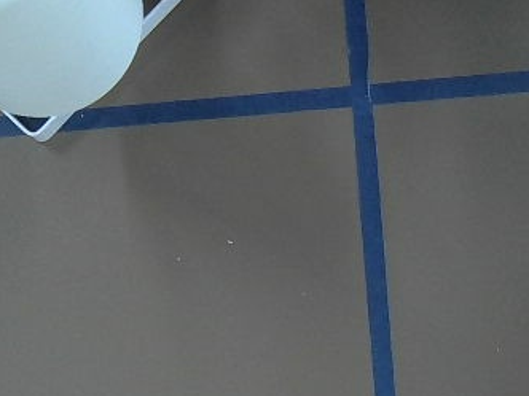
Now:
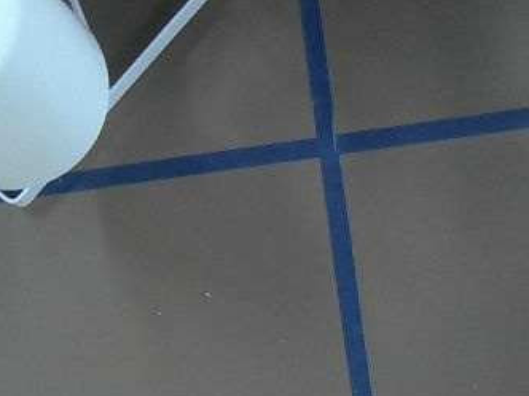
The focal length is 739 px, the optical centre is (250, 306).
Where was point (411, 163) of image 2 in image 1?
[447, 117]
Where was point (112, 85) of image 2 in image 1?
[146, 13]
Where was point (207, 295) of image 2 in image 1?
[229, 242]
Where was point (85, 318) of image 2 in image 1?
[102, 260]
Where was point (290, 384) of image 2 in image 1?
[309, 338]
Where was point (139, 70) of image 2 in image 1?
[173, 2]
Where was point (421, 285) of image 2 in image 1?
[449, 244]
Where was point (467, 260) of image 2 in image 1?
[497, 221]
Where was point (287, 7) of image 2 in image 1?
out of view
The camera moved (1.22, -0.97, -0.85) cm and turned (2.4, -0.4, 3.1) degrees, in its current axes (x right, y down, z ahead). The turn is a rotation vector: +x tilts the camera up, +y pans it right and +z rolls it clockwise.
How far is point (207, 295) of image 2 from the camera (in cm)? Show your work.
In image 1: (229, 242)
Lens distortion: small
Without the rotation = (229, 242) rotated by (-2.4, 0.4, -3.1) degrees = (232, 274)
Parallax in x = 232 - 207 = 25 px
Pixels from centre = 232 - 250 = -18 px
Depth = (focal length × move right - pixels from centre × move ahead) / parallax = (739 × 1.22 - (-18) × (-0.85)) / 25 = (901.58 - 15.3) / 25 = 886.28 / 25 = 35.5 cm
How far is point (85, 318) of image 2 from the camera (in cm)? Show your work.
In image 1: (102, 260)
Lens distortion: small
Without the rotation = (102, 260) rotated by (-2.4, 0.4, -3.1) degrees = (106, 299)
Parallax in x = 106 - 85 = 21 px
Pixels from centre = 106 - 250 = -144 px
Depth = (focal length × move right - pixels from centre × move ahead) / parallax = (739 × 1.22 - (-144) × (-0.85)) / 21 = (901.58 - 122.4) / 21 = 779.18 / 21 = 37.1 cm
